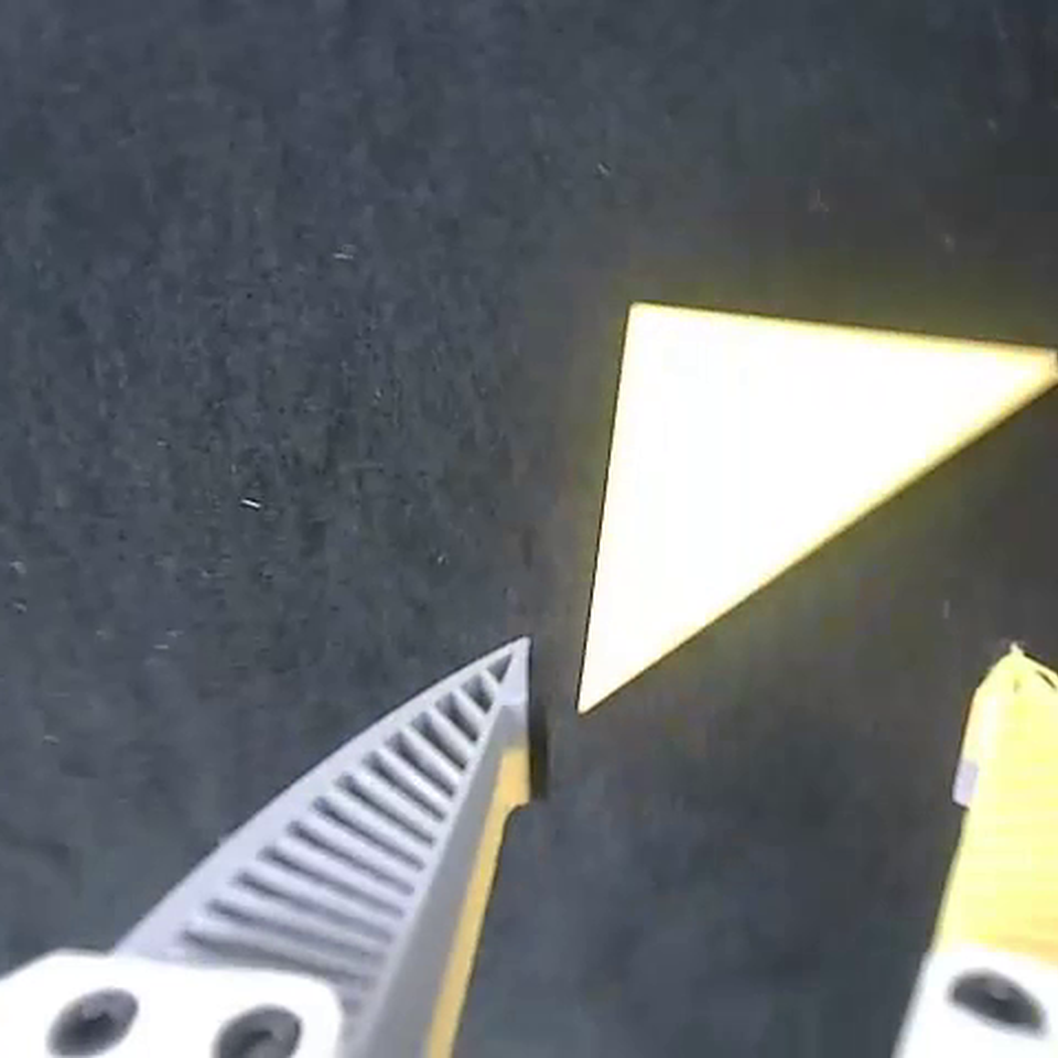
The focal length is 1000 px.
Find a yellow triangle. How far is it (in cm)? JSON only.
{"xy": [763, 430], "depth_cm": 16.6}
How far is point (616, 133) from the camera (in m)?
0.159
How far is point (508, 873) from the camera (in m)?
0.185
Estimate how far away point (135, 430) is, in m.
0.172
